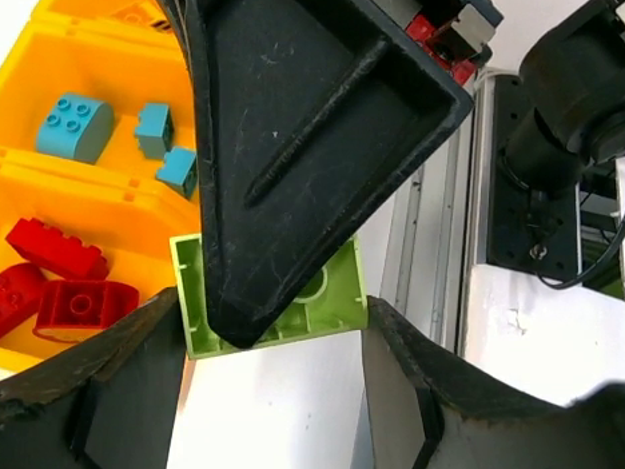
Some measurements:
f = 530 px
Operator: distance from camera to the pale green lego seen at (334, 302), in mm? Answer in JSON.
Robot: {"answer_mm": 136}
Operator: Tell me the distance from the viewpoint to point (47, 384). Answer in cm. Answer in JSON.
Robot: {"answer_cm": 8.0}
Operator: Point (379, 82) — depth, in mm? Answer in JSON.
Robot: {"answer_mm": 124}
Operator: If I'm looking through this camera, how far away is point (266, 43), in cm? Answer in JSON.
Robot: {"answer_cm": 12.1}
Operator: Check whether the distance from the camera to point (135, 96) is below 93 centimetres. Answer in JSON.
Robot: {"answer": true}
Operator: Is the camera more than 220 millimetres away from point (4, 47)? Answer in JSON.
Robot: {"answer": true}
